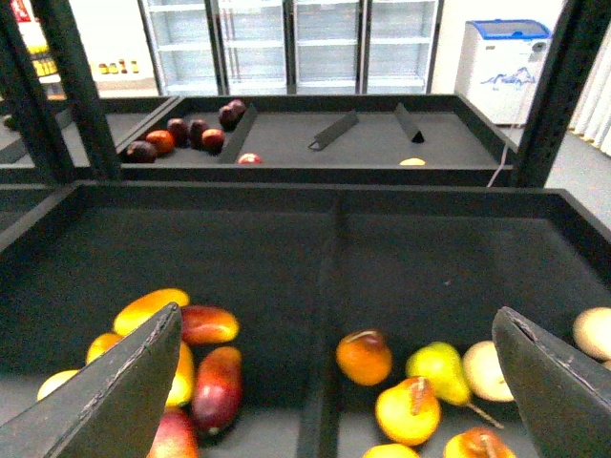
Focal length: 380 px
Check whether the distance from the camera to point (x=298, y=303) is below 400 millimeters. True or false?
False
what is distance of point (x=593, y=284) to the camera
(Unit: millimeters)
It's about 704 millimeters away.
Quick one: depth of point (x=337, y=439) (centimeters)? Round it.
Depth: 47 centimeters.
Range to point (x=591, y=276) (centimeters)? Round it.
The depth is 72 centimeters.
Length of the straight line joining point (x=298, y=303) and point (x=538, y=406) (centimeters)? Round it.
Around 60 centimeters.
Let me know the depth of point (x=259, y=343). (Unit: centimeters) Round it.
The camera is 60 centimeters from point (x=259, y=343).
